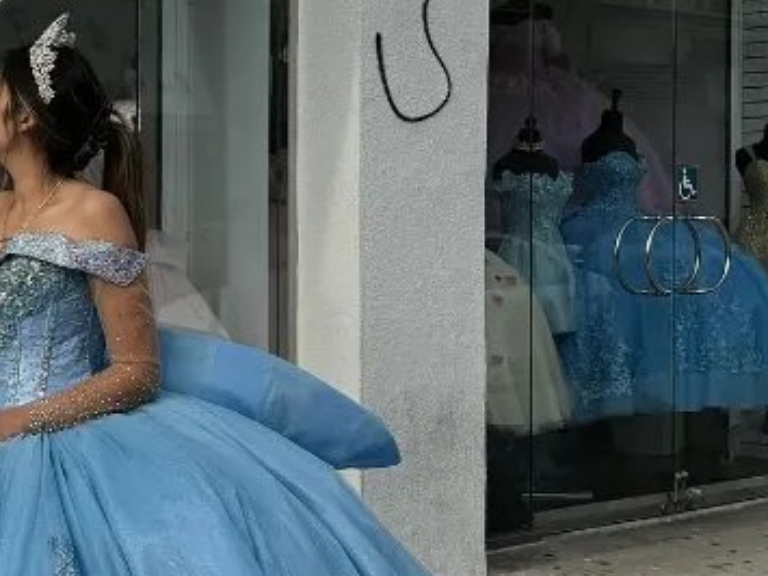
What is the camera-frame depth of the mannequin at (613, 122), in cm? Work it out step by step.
Edge pixels: (613, 91), (612, 156)
Physical size parallel to the image plane ≈ 27.1 cm
Apparent size = √((613 - 612)² + (156 - 91)²) = 65 px
Focal length ≈ 1800 px
Depth = focal length · physical size / apparent size = 1800 · 27.1 / 65 = 750.5 cm
